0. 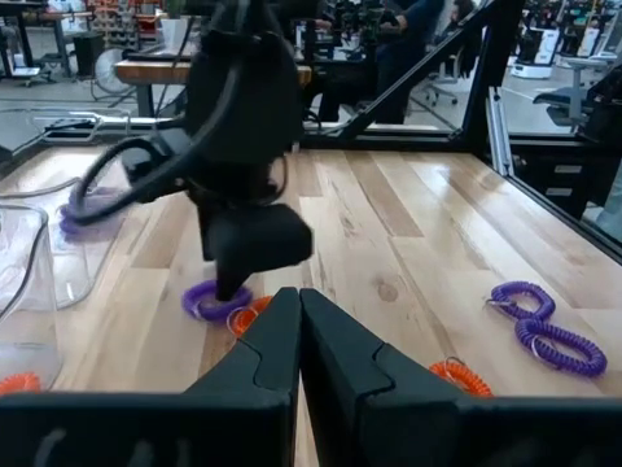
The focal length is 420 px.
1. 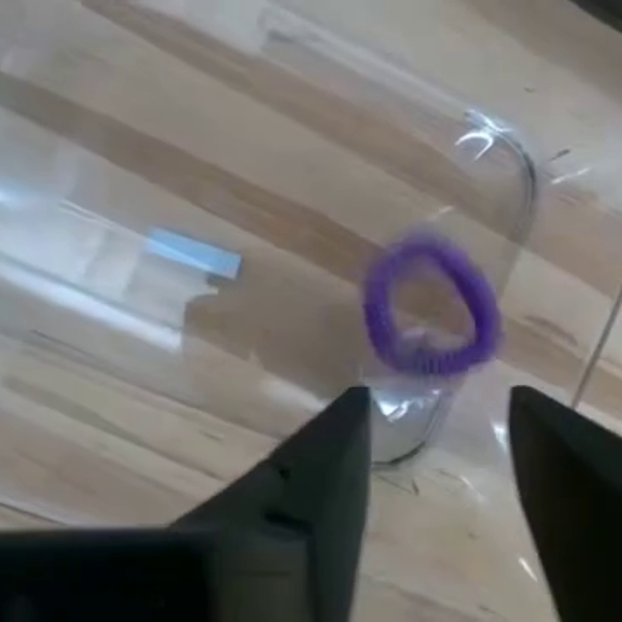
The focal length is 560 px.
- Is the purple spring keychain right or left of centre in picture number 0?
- Left.
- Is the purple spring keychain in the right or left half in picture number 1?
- Right.
